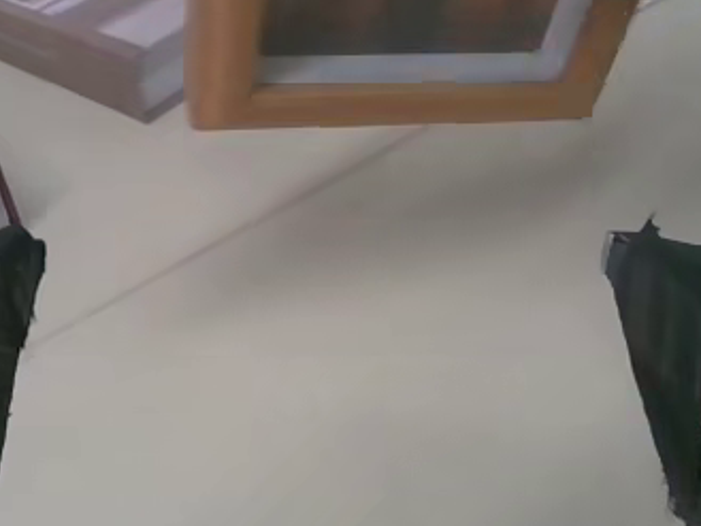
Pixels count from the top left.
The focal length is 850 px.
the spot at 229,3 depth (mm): 200
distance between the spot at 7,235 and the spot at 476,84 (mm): 166
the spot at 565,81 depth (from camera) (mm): 242
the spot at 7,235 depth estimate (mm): 96
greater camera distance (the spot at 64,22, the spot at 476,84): spot at 64,22
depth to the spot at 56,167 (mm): 384
